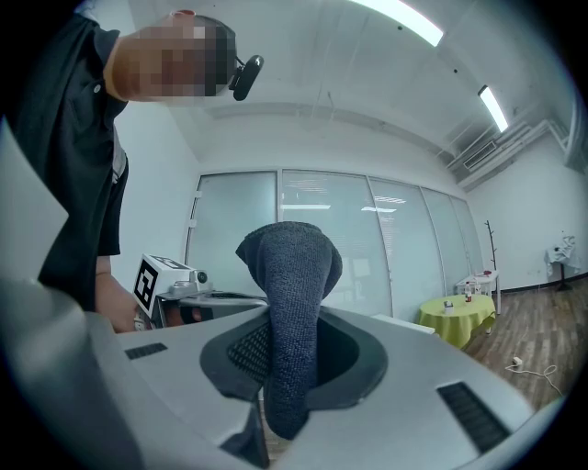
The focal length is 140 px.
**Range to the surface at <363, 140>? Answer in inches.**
70.4

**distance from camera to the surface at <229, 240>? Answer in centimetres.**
120.4

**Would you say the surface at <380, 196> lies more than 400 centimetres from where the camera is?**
no

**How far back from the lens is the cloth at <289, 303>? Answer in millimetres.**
80

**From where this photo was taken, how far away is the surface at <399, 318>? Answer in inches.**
44.3

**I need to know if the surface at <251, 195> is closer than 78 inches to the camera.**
yes

